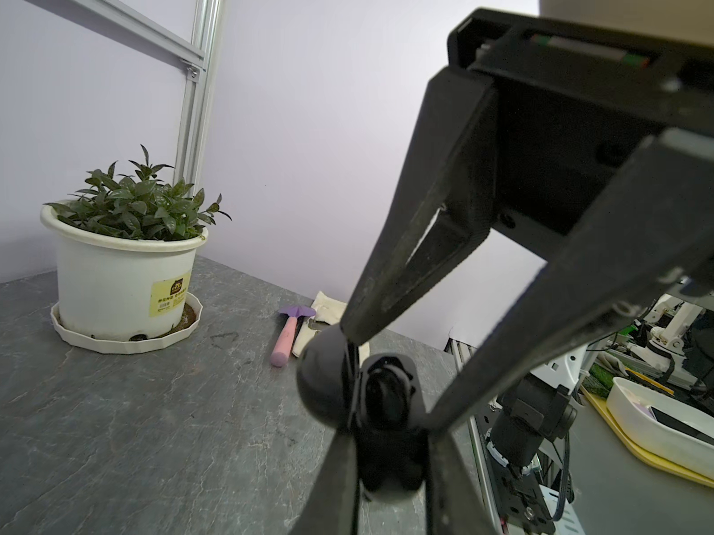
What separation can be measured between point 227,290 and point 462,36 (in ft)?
2.054

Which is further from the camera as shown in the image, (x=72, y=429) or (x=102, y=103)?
(x=102, y=103)

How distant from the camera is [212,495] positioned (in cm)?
28.9

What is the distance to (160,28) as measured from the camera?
0.553 metres

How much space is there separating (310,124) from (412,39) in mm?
268

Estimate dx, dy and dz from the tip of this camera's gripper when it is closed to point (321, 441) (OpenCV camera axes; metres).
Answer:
(-0.049, 0.147, 0.274)

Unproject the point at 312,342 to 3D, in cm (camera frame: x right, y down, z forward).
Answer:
(-1.3, 2.2, 9.5)

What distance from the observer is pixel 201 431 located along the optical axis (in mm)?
341

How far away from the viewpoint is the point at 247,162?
725mm

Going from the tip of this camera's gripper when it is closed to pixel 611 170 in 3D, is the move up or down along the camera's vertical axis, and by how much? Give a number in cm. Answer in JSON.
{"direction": "up", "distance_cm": 7.0}

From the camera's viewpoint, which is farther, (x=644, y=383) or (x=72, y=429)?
(x=644, y=383)

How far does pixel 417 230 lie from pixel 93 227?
0.426 metres

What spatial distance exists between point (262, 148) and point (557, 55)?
733mm

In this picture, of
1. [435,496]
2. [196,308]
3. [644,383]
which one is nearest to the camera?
[435,496]

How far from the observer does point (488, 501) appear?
1.165 feet

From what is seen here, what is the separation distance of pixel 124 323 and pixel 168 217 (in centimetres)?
13.6

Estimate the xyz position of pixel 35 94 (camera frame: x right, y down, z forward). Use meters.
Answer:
(-0.442, -0.226, 0.458)

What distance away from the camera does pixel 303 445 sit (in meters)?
0.358

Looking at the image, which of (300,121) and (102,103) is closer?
(102,103)

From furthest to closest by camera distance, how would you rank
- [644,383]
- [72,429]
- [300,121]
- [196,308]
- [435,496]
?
[644,383], [300,121], [196,308], [72,429], [435,496]

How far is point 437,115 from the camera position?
7.6 cm

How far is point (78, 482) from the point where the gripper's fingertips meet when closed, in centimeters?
31.9

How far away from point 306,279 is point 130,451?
19.21 inches

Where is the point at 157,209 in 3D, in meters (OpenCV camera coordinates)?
(-0.246, -0.068, 0.398)

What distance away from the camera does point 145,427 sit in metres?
0.329

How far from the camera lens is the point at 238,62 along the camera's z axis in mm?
678

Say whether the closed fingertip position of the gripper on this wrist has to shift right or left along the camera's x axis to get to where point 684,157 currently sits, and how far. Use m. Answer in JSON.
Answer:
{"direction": "right", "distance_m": 0.046}
